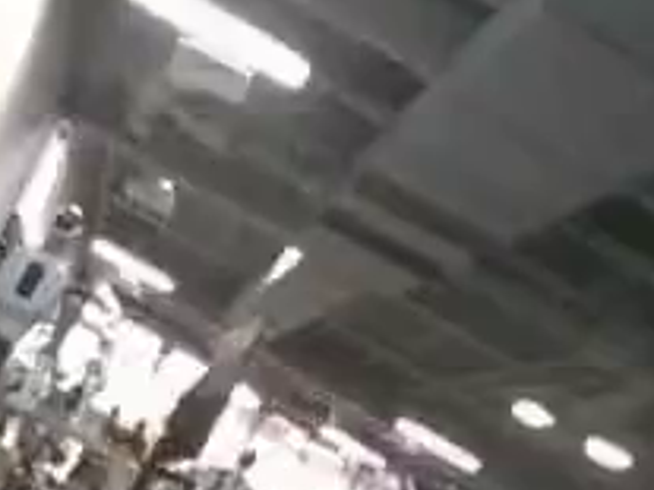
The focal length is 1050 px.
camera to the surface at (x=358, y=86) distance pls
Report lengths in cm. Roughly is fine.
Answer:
683
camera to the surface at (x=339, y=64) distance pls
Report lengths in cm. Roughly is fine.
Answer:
687
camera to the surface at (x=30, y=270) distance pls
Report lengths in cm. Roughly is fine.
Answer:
467
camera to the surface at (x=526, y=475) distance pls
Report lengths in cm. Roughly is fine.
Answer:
848
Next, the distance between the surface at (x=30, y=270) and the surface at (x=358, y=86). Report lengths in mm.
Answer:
2886
